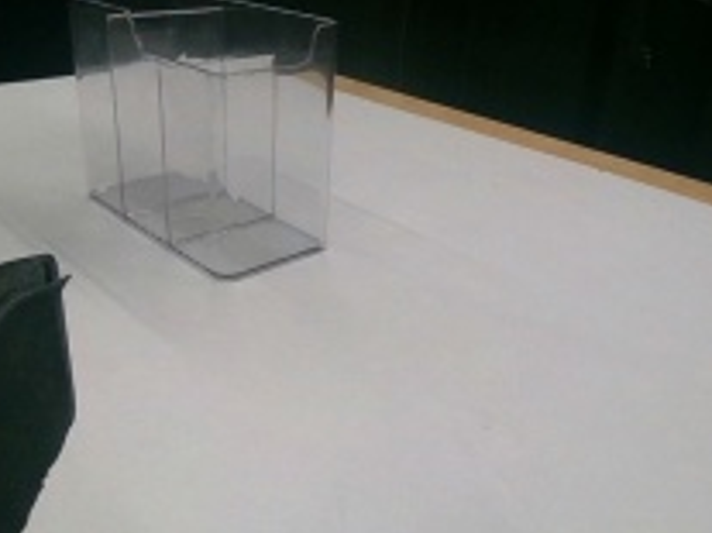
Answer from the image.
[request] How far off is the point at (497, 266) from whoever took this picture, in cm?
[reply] Around 33.9 centimetres.
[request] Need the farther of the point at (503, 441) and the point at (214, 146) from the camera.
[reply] The point at (214, 146) is deeper.
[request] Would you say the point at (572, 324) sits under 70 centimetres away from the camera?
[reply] yes
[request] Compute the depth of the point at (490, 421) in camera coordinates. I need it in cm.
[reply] Around 23.9 centimetres.
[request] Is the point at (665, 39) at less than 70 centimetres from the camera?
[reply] no
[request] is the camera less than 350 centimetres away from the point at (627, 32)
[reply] yes
